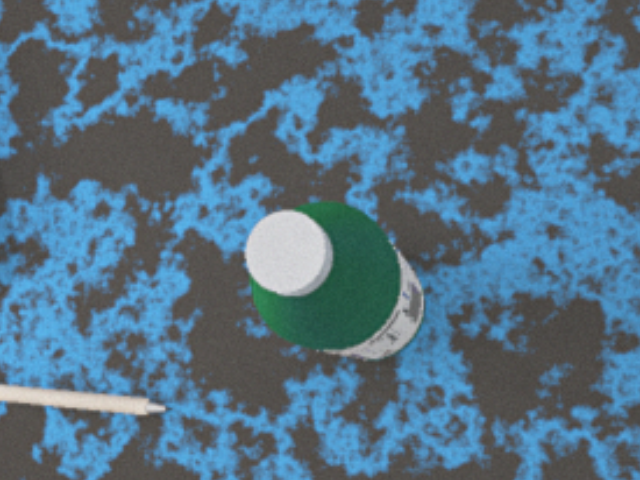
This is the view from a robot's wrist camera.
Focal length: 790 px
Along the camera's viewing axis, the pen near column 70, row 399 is 502 mm out.
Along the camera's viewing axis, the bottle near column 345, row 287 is 315 mm out.
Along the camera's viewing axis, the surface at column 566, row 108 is 479 mm out.
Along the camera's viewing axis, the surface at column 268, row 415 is 483 mm out.
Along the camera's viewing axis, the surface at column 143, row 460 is 496 mm out.
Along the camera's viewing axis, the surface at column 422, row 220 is 485 mm out.
